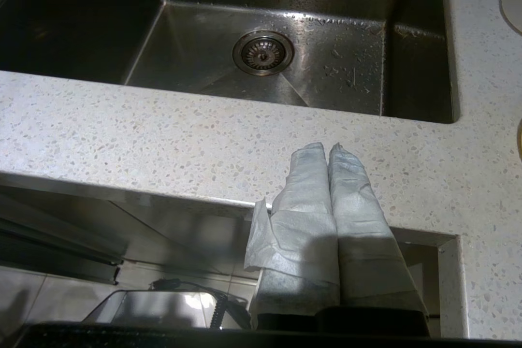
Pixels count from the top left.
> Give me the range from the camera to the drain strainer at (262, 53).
About 63.7 centimeters.
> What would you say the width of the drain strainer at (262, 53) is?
About 12.2 centimeters.
